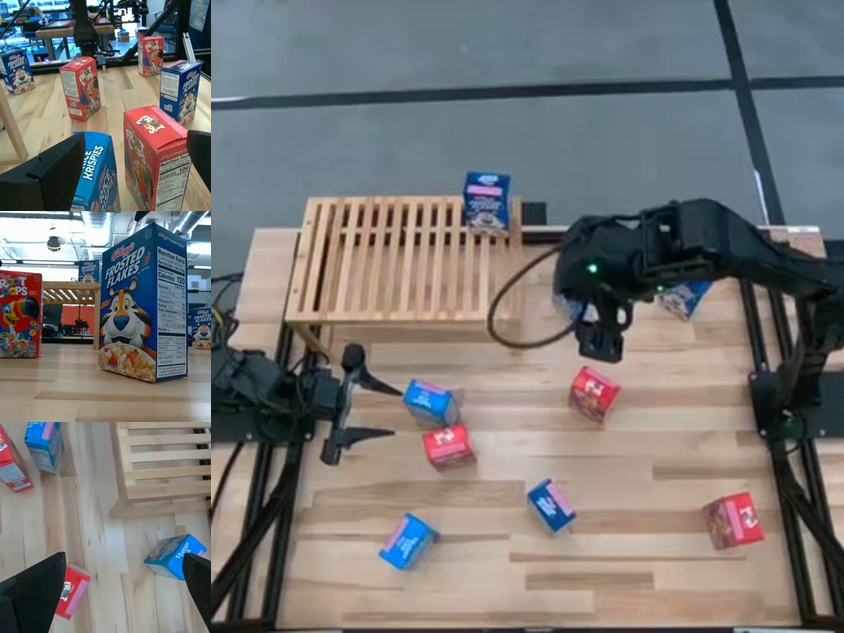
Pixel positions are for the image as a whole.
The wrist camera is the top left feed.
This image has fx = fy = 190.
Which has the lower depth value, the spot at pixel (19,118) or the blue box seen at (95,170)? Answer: blue box seen at (95,170)
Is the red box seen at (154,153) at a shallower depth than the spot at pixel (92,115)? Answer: Yes.
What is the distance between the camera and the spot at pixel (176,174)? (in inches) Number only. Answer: 7.1
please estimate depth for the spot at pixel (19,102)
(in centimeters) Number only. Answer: 56.4
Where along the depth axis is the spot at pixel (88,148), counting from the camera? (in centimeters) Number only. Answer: 16.8
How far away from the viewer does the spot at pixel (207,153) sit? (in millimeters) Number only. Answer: 82
